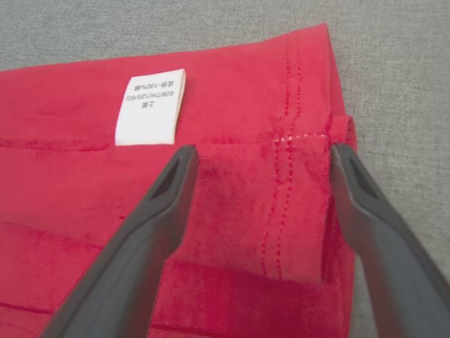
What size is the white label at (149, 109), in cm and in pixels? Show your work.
Real size ~ 3.1 cm
Edges: (143, 144), (157, 73)
Size in pixels = sqrt((157 - 143)**2 + (144 - 73)**2) = 72 px
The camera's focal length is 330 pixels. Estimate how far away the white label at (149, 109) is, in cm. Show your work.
Depth = focal length * real size / size in pixels = 330 * 3.1 / 72 = 14.2 cm
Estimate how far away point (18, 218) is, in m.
0.131
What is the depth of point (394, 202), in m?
0.115
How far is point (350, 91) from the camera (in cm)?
14.0
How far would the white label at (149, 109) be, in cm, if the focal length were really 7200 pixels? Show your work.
Depth = focal length * real size / size in pixels = 7200 * 3.1 / 72 = 310.0 cm
